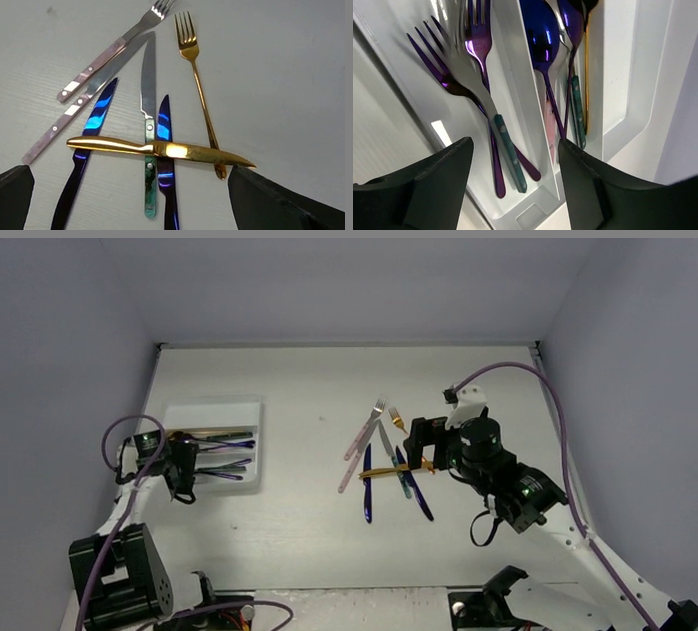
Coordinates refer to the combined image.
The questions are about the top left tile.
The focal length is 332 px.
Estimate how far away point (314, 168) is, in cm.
35.7
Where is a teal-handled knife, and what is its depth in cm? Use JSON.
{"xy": [149, 170], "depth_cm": 37.7}
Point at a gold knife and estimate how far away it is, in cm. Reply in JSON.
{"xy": [160, 150], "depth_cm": 37.7}
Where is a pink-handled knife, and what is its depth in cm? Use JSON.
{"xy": [76, 110], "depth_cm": 41.3}
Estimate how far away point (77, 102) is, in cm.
41.5
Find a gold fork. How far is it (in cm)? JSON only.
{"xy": [196, 86], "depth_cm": 40.2}
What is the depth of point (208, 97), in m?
0.396
